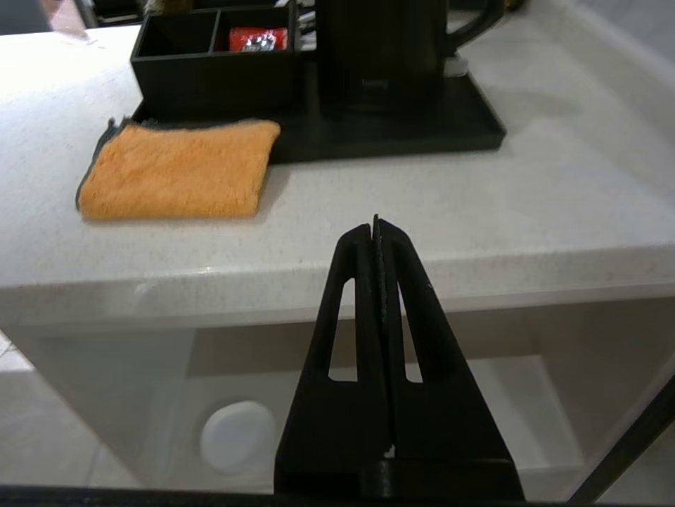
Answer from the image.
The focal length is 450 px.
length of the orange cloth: 14.9 centimeters
